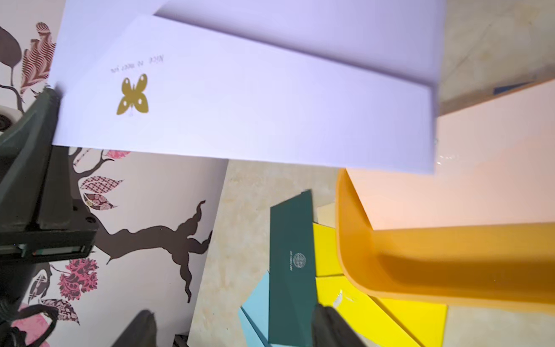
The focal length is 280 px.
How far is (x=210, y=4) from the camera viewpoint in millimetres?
106

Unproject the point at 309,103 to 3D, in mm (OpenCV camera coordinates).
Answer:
(8, -19, 82)

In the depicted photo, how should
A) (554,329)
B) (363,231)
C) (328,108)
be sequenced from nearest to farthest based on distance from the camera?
1. (328,108)
2. (554,329)
3. (363,231)

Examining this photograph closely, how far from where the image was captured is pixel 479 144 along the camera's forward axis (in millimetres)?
280

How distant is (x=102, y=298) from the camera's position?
0.611m

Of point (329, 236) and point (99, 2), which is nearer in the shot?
point (99, 2)

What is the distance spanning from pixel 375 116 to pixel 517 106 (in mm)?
252

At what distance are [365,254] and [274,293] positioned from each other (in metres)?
0.199

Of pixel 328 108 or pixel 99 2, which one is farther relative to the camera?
pixel 99 2

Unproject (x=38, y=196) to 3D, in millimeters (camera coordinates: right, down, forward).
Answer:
(-147, 13, 155)

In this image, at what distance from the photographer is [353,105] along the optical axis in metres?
0.076

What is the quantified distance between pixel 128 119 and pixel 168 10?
0.161ft

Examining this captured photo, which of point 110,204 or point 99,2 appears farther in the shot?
point 110,204

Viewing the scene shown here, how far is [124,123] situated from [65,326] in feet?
2.209

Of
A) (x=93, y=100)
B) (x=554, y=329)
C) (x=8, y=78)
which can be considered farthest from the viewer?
(x=8, y=78)

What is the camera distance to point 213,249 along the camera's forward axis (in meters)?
0.696

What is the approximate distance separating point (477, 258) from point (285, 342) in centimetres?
28.5

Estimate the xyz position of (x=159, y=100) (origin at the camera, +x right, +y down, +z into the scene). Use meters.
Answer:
(-0.050, -0.029, 0.112)

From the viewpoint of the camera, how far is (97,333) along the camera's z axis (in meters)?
0.602

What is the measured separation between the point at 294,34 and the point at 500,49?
1.248 ft

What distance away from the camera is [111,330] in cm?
62.2

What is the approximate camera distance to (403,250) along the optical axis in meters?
0.368

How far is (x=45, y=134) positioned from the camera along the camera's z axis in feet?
0.495
